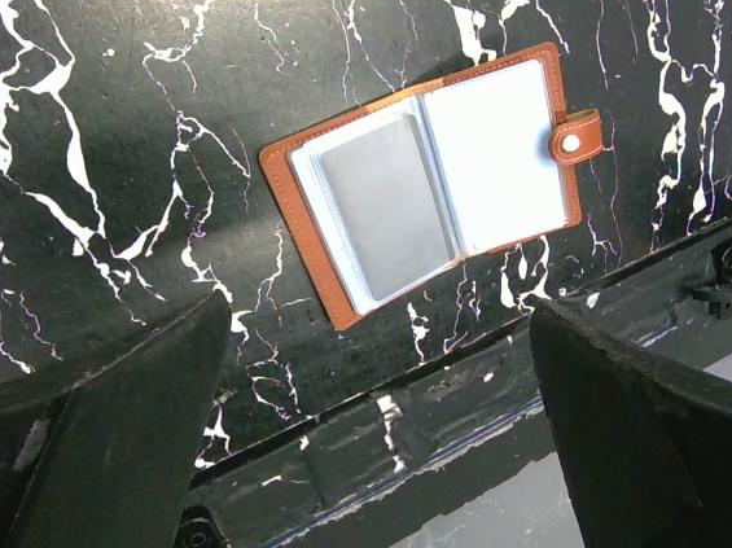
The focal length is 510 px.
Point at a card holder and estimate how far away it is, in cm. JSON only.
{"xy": [575, 139], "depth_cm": 25.5}
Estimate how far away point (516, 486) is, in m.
0.385
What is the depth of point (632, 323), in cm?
38.8
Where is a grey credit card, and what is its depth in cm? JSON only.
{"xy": [382, 185], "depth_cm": 25.4}
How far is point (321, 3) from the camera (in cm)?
22.9
